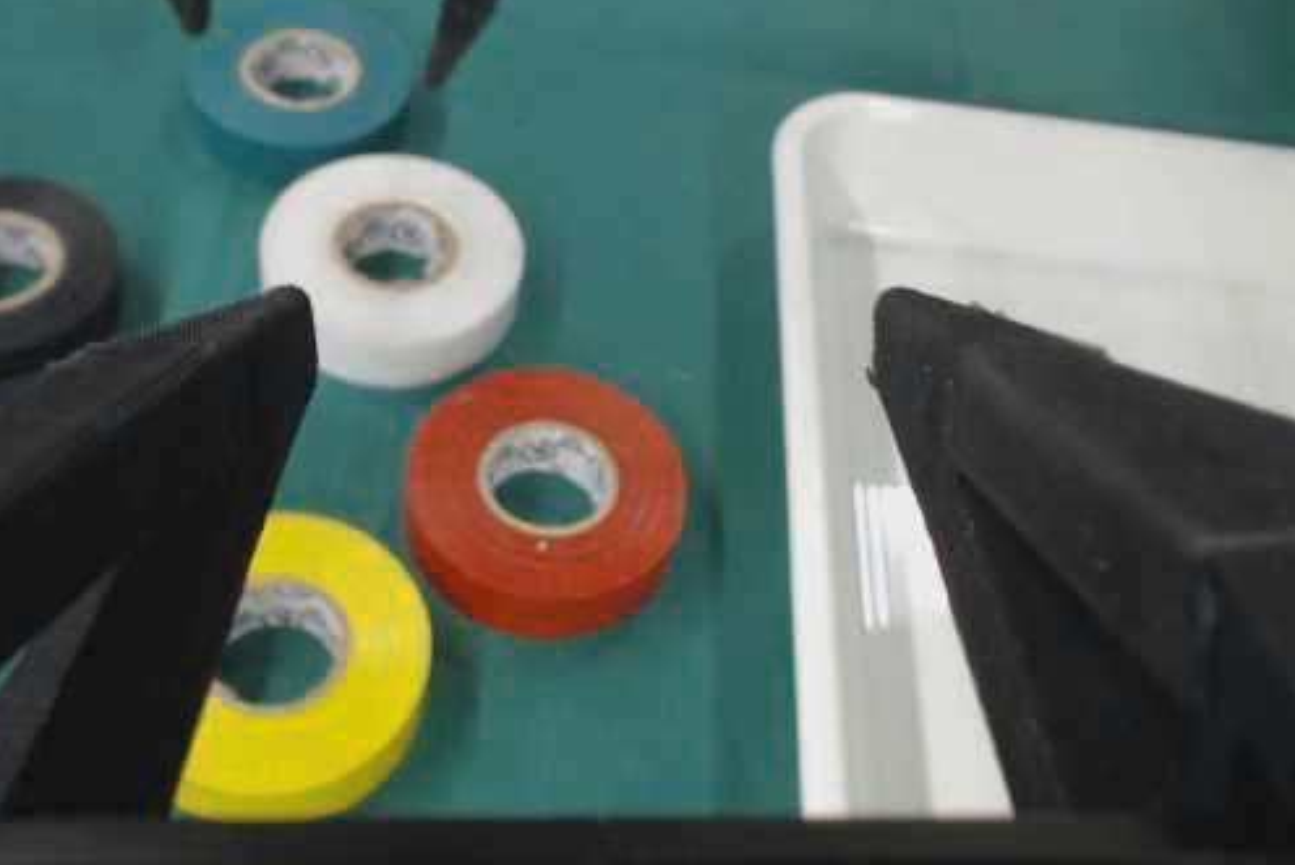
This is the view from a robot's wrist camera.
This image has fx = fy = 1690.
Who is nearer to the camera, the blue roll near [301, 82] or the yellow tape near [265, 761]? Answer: The yellow tape.
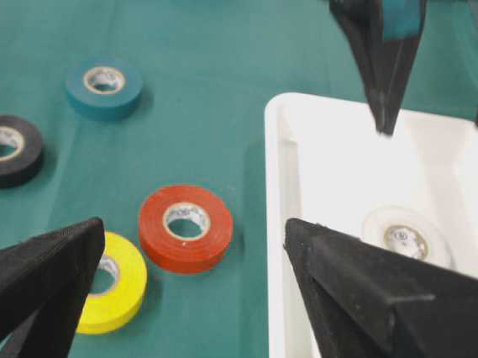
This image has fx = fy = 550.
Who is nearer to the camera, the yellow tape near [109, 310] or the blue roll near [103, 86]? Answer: The yellow tape.
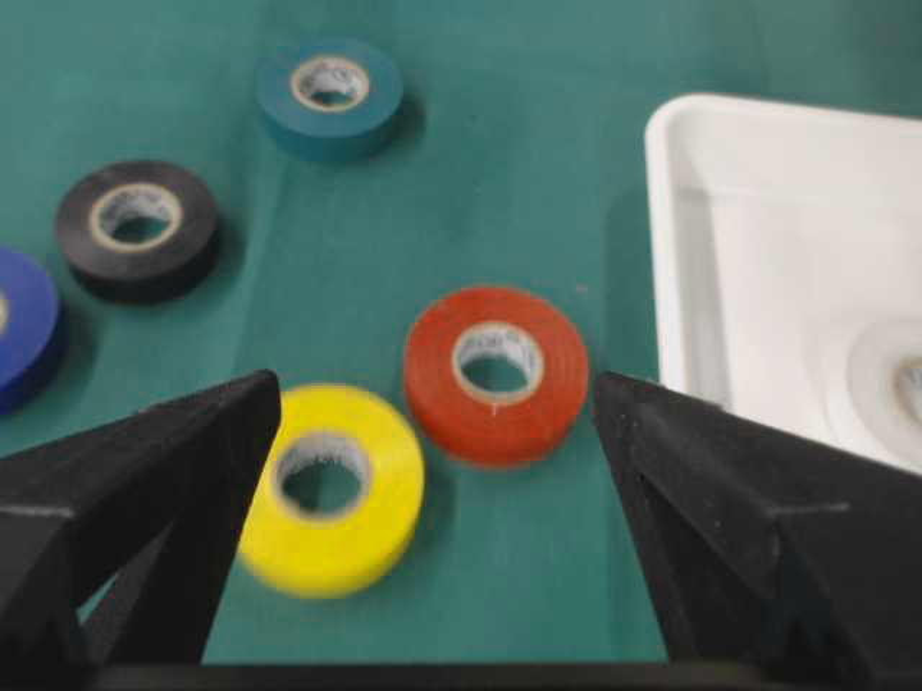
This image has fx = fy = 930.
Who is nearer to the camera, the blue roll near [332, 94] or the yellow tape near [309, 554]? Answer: The yellow tape.
